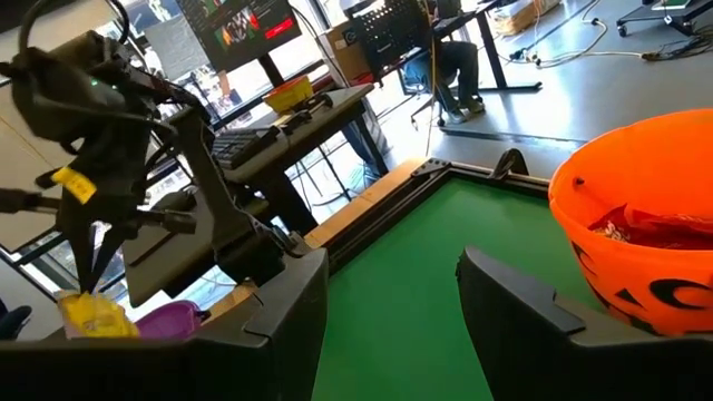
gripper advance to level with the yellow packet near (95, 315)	22 cm
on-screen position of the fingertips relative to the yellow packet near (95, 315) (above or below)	above
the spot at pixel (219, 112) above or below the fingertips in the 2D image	above
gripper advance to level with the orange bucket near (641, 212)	22 cm
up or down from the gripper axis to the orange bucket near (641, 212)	down
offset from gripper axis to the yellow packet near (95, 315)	left by 30 cm, down by 19 cm
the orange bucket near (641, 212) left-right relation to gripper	right
